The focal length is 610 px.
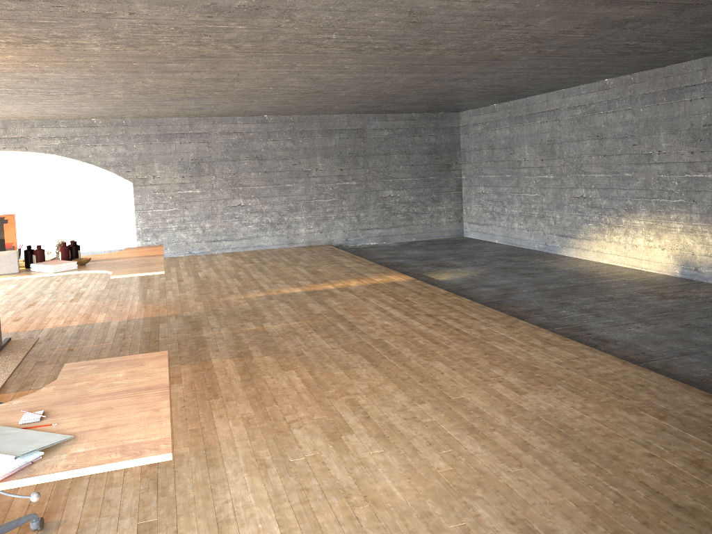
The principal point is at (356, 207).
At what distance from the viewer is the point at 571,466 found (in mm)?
2855

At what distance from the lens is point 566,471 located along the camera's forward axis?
2.81m

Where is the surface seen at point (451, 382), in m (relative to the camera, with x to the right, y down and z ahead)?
(0.63, 1.15, 4.04)

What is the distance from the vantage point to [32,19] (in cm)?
406

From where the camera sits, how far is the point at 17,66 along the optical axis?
5.64 metres

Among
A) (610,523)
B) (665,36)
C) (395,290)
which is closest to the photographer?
(610,523)

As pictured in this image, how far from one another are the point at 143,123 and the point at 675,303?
878cm

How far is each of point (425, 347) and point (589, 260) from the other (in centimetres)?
519

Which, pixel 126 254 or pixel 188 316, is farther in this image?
pixel 188 316

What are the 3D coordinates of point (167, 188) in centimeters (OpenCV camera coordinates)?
(-340, -35, 1107)

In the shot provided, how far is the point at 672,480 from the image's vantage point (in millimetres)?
2685

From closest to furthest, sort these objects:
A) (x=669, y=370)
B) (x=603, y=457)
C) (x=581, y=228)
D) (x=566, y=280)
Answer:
(x=603, y=457), (x=669, y=370), (x=566, y=280), (x=581, y=228)

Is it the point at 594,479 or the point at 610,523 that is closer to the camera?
the point at 610,523

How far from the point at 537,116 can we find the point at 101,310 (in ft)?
23.7

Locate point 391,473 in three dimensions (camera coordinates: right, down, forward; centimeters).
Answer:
(17, 124, 286)

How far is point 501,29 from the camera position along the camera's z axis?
504cm

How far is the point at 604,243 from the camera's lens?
8807mm

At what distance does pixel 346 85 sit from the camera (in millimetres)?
7891

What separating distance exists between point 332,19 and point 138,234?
7.73 meters

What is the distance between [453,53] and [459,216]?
719 centimetres

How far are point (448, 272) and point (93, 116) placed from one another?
637cm

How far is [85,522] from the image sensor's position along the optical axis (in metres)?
2.57

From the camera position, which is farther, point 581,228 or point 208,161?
point 208,161
